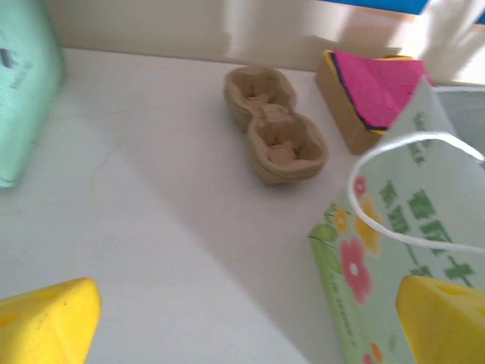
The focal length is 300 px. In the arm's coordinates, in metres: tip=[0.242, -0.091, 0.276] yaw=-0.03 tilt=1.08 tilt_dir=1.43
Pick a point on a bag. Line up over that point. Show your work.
Bag: pixel (406, 218)
Spot straight below the gripper: (195, 362)
Gap right in the image ≈ 0.132 m
Gap up in the image ≈ 0.076 m
Image right, in the arm's axes = (cos(yaw), sin(yaw)) = (cos(-0.03), sin(-0.03)) = (1.000, -0.030)
Image up, in the arm's axes = (-sin(yaw), cos(yaw)) = (0.030, 1.000)
Move = gap right × image right + gap up × image up = 0.132 × (1.000, -0.030) + 0.076 × (0.030, 1.000) = (0.134, 0.072) m
New position = tip + move = (0.242, -0.091) + (0.134, 0.072) = (0.376, -0.019) m
Length of the move = √(0.134² + 0.072²) = 0.152 m
Lined up before the move (within 0.02 m)? 0.152 ≥ 0.02, so no
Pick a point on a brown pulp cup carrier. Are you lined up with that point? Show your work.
Brown pulp cup carrier: pixel (286, 147)
Spot straight below the gripper: (195, 362)
Gap right in the image ≈ 0.111 m
Gap up in the image ≈ 0.282 m
Image right, in the arm's axes = (cos(yaw), sin(yaw)) = (cos(-0.03), sin(-0.03)) = (1.000, -0.030)
Image up, in the arm's axes = (-sin(yaw), cos(yaw)) = (0.030, 1.000)
Move = gap right × image right + gap up × image up = 0.111 × (1.000, -0.030) + 0.282 × (0.030, 1.000) = (0.119, 0.279) m
New position = tip + move = (0.242, -0.091) + (0.119, 0.279) = (0.361, 0.188) m
Length of the move = √(0.119² + 0.279²) = 0.303 m
Lined up (within 0.02 m)? 0.303 ≥ 0.02, so no
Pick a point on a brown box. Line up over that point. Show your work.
Brown box: pixel (359, 139)
Spot straight below the gripper: (195, 362)
Gap right in the image ≈ 0.236 m
Gap up in the image ≈ 0.313 m
Image right, in the arm's axes = (cos(yaw), sin(yaw)) = (cos(-0.03), sin(-0.03)) = (1.000, -0.030)
Image up, in the arm's axes = (-sin(yaw), cos(yaw)) = (0.030, 1.000)
Move = gap right × image right + gap up × image up = 0.236 × (1.000, -0.030) + 0.313 × (0.030, 1.000) = (0.245, 0.306) m
New position = tip + move = (0.242, -0.091) + (0.245, 0.306) = (0.487, 0.215) m
Length of the move = √(0.245² + 0.306²) = 0.392 m
Lined up before the move (within 0.02 m)? 0.392 ≥ 0.02, so no
